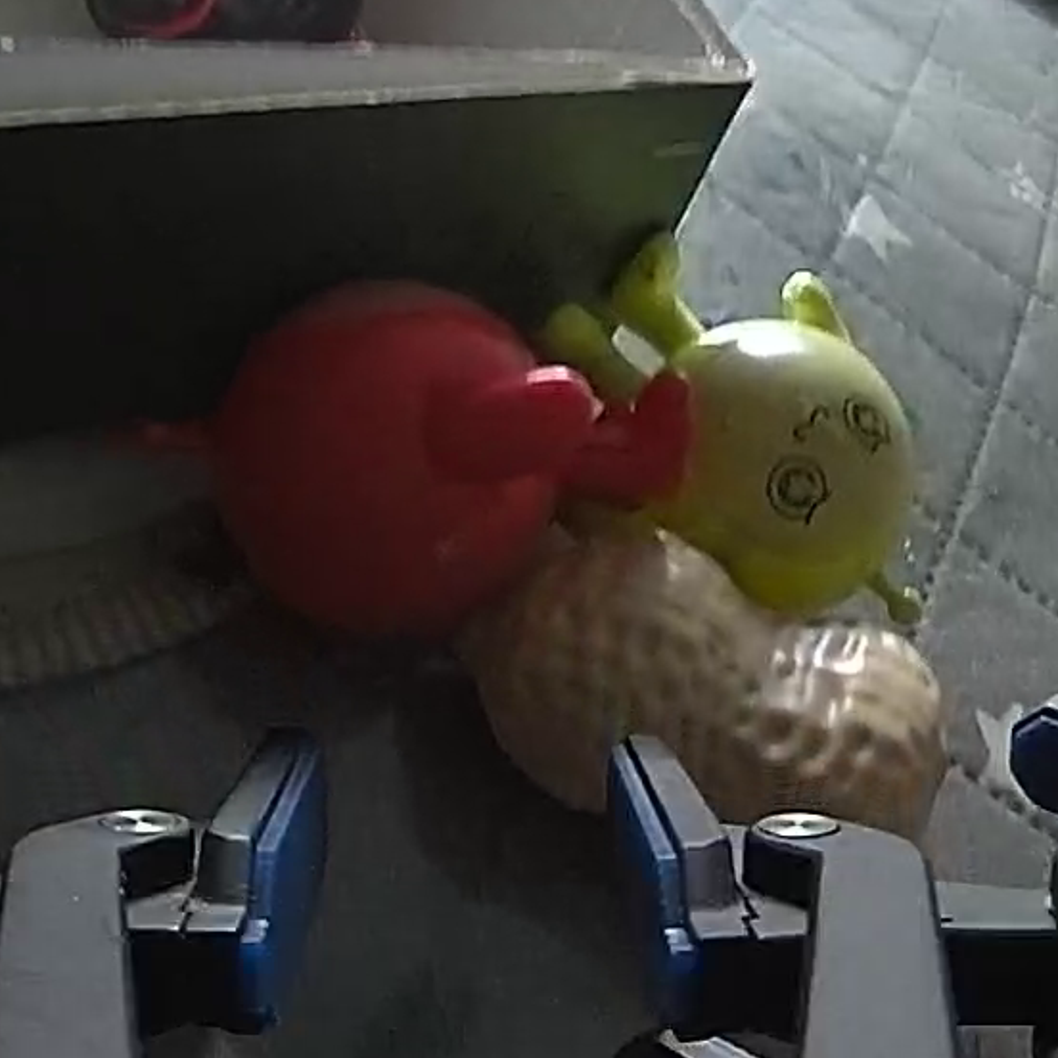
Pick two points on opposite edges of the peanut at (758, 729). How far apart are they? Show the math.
Real span ≈ 6.8 cm
Edges: (490, 609), (933, 808)
Span in pixels = sqrt((933 - 490)^2 + (808 - 609)^2) = 486 px
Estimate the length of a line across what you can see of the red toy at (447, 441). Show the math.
Real span ≈ 4.6 cm
Edges: (374, 638), (495, 313)
Span in pixels = sqrt((495 - 374)^2 + (638 - 313)^2) = 347 px
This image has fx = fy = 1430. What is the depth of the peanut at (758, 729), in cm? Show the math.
Depth = focal length * real span / span in pixels = 1430 * 6.8 / 486 = 20.0 cm
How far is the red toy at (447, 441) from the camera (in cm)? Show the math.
Depth = focal length * real span / span in pixels = 1430 * 4.6 / 347 = 19.0 cm
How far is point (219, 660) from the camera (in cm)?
20.2
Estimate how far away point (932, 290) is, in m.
0.344
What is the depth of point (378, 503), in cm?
18.0
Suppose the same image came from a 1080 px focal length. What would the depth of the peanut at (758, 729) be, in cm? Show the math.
Depth = focal length * real span / span in pixels = 1080 * 6.8 / 486 = 15.1 cm
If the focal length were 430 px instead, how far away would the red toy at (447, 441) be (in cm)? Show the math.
Depth = focal length * real span / span in pixels = 430 * 4.6 / 347 = 5.7 cm
